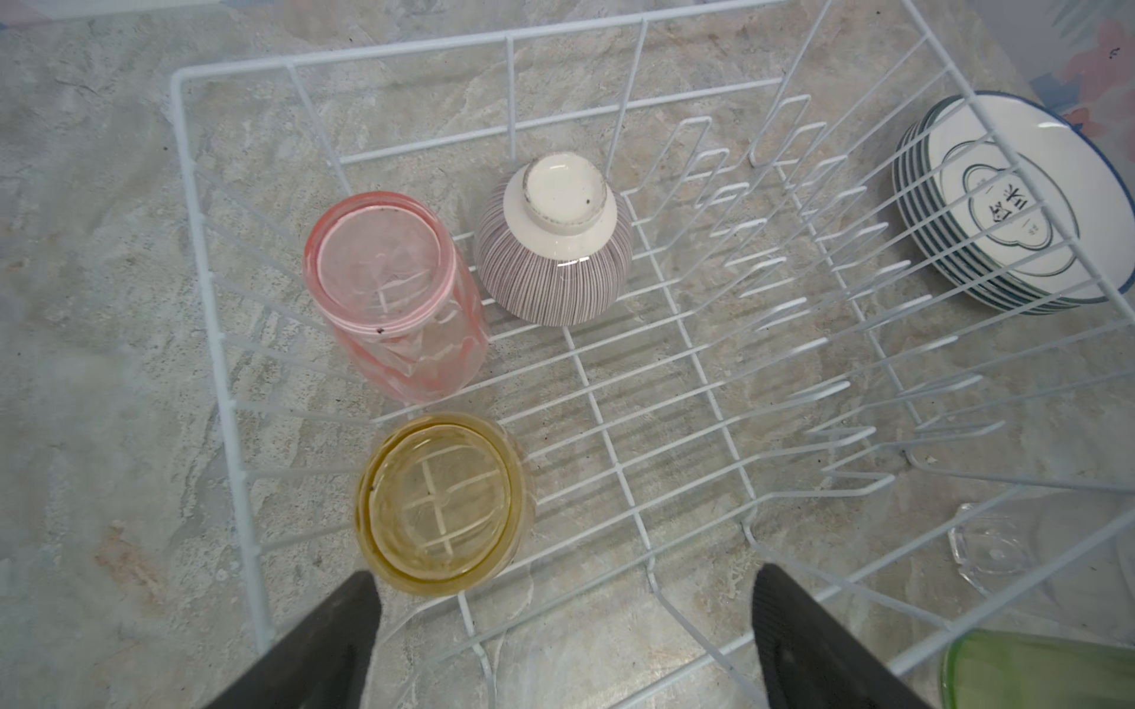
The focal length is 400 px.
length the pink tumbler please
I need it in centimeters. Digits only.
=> 10.6
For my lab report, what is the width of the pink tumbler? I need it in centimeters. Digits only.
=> 6.1
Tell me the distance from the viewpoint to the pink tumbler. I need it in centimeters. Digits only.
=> 17.2
